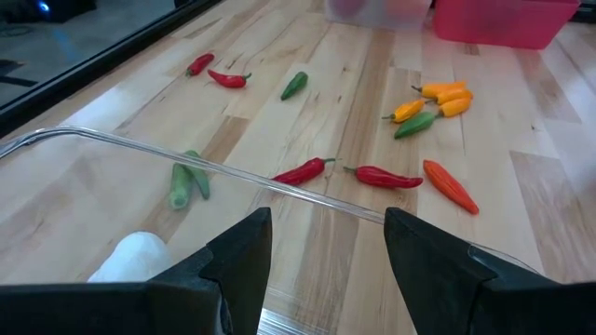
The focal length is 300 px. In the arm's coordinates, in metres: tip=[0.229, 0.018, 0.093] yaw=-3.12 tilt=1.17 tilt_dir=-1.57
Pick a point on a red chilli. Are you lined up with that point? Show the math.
Red chilli: at (373, 176)
Going straight down, the gripper lands at: (310, 328)
Error right in the picture ≈ 0.057 m
Error up in the picture ≈ 0.120 m
Picture right, in the arm's axes = (cos(yaw), sin(yaw)) = (cos(-3.12), sin(-3.12)) = (-1.000, -0.022)
Picture up, in the arm's axes = (-sin(yaw), cos(yaw)) = (0.022, -1.000)
Move = error right * picture right + error up * picture up = 0.057 * (-1.000, -0.022) + 0.120 * (0.022, -1.000) = (-0.054, -0.121) m
New position = tip + move = (0.229, 0.018) + (-0.054, -0.121) = (0.175, -0.103) m
Distance to move = sqrt((-0.054)^2 + (-0.121)^2) = 0.133 m
Lined up (within 0.02 m)? 0.133 >= 0.02, so no
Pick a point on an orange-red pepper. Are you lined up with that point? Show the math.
Orange-red pepper: at (448, 185)
Going straight down, the gripper lands at: (310, 328)
Error right in the picture ≈ 0.118 m
Error up in the picture ≈ 0.110 m
Picture right, in the arm's axes = (cos(yaw), sin(yaw)) = (cos(-3.12), sin(-3.12)) = (-1.000, -0.022)
Picture up, in the arm's axes = (-sin(yaw), cos(yaw)) = (0.022, -1.000)
Move = error right * picture right + error up * picture up = 0.118 * (-1.000, -0.022) + 0.110 * (0.022, -1.000) = (-0.116, -0.113) m
New position = tip + move = (0.229, 0.018) + (-0.116, -0.113) = (0.113, -0.095) m
Distance to move = sqrt((-0.116)^2 + (-0.113)^2) = 0.162 m
Lined up (within 0.02 m)? 0.162 >= 0.02, so no
